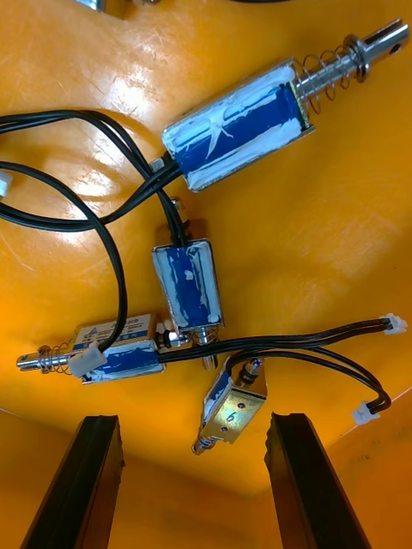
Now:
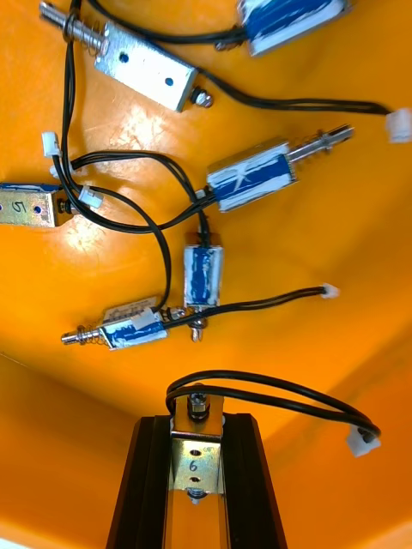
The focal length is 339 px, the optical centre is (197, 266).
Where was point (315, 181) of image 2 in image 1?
[343, 130]
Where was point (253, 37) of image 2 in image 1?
out of view
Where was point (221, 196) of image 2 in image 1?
[187, 165]
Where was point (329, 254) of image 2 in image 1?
[366, 242]
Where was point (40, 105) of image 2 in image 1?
out of view
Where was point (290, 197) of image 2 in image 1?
[304, 160]
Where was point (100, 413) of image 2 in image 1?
hidden
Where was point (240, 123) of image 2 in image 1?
[214, 41]
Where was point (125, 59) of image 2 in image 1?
out of view
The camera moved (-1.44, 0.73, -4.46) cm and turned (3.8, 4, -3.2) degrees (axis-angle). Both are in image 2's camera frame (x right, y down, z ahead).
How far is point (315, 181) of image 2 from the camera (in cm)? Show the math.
Same point in image 1: (343, 130)
Lens distortion: small
With the camera's turn undone = (343, 130) rotated by (-3.8, -4, 3.2) degrees = (319, 166)
Disparity in y = 166 - 181 = -15 px
Pixels from centre = 166 - 266 = -100 px
Depth = (focal length · move down - pixels from centre · move ahead) / disparity = (339 · 0.73 - (-100) · (-4.46)) / (-15) = (247.47 - 446) / (-15) = -198.53 / (-15) = 13.2 cm
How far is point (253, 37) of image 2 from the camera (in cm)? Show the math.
Same point in image 1: out of view, so can't triangulate
Depth ≈ 9.8 cm
